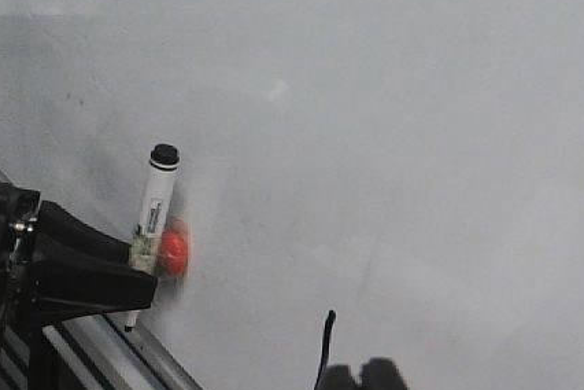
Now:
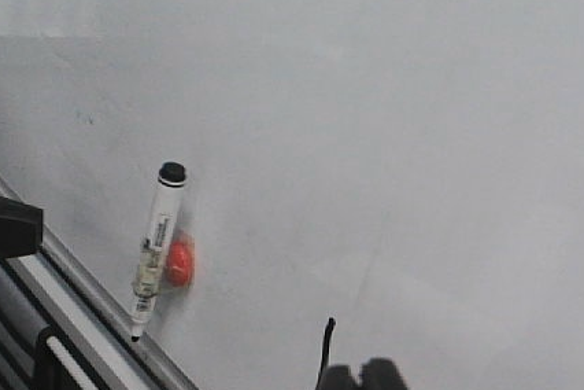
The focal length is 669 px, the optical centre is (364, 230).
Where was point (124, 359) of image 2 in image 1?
[119, 348]
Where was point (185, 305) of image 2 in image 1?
[180, 294]
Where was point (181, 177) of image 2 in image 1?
[174, 160]
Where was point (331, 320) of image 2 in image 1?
[331, 313]
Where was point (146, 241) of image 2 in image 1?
[137, 226]
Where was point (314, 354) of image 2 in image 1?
[315, 347]
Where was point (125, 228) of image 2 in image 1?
[116, 214]
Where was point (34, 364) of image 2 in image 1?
[30, 352]
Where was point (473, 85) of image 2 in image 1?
[485, 60]
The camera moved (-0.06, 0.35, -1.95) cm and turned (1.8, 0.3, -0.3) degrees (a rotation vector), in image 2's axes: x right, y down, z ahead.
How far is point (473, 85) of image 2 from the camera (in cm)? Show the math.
Same point in image 1: (485, 60)
Lens distortion: small
Without the rotation = (485, 60) rotated by (-1.8, -0.3, 0.3) degrees = (481, 83)
Shift in x = 481 - 473 = 8 px, too small to triangulate
Depth ≈ 25.5 cm
